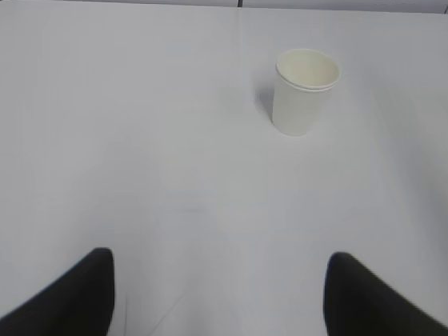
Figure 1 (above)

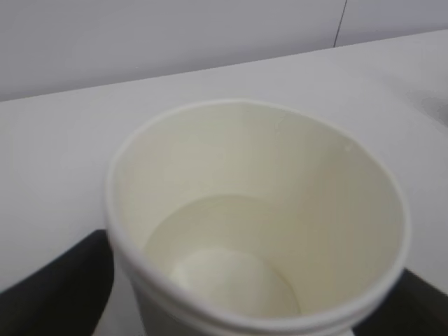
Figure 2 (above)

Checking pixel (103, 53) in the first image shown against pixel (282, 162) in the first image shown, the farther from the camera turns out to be pixel (103, 53) in the first image shown.
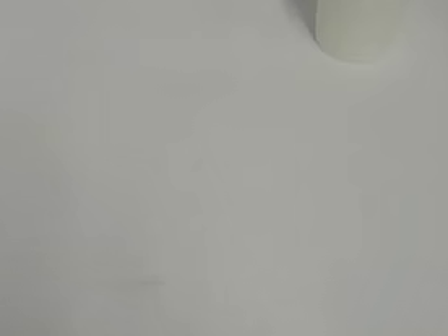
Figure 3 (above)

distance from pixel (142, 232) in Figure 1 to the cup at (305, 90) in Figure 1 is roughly 8.9 inches
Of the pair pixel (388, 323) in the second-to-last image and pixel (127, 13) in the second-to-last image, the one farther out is pixel (127, 13) in the second-to-last image.
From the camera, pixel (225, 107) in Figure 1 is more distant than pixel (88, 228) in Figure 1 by 5.1 inches.
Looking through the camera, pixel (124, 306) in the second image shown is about 5.6 inches away.
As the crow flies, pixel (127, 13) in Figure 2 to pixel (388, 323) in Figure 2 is 11.0 inches.
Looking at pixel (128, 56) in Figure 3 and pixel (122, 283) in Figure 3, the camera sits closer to pixel (122, 283) in Figure 3.
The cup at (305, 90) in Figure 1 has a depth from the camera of 16.7 inches.
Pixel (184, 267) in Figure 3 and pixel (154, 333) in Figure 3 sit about 1.7 inches from each other.
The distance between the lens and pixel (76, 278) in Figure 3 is 16.1 inches.
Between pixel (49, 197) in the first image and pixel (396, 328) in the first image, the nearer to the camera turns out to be pixel (396, 328) in the first image.
